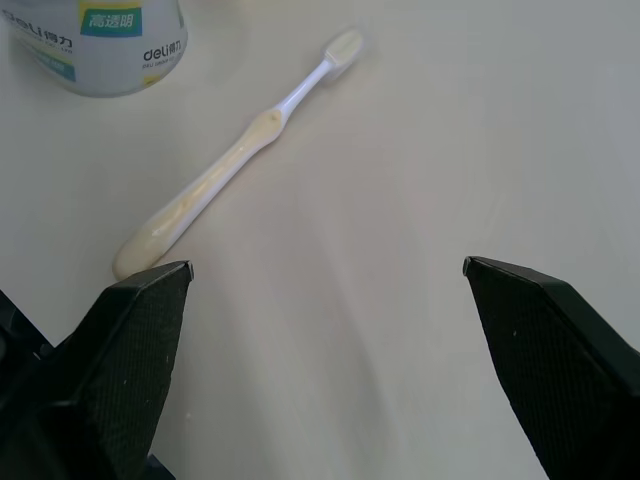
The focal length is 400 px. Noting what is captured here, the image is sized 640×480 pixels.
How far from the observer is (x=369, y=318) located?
0.181m

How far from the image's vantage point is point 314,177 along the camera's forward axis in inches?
8.25

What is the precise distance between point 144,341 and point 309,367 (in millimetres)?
111

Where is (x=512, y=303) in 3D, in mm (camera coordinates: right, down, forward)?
(40, 13, 80)

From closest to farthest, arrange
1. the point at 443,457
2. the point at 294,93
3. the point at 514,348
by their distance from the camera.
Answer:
the point at 514,348, the point at 443,457, the point at 294,93

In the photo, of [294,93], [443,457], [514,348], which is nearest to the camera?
[514,348]

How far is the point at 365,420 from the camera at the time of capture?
0.538 feet

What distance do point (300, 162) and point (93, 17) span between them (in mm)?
111

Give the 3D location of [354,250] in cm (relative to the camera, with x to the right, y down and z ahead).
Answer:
(2.0, 0.5, 19.5)

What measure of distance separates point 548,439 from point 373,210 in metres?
0.145

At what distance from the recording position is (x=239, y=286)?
18.7 centimetres

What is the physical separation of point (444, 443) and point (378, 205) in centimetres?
11.2

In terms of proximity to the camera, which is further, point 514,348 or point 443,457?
point 443,457

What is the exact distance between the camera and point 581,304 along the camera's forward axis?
68mm

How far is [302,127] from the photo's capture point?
21.8 centimetres

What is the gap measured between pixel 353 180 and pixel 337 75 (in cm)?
6.5

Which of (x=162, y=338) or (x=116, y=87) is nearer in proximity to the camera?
(x=162, y=338)

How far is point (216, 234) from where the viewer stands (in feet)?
0.634

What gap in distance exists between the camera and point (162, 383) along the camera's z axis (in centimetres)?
7.9

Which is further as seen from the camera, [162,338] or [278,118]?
[278,118]

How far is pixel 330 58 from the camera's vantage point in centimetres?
21.9

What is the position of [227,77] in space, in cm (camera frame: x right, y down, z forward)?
(-5.1, -9.4, 22.9)

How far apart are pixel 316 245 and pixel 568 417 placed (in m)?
0.141
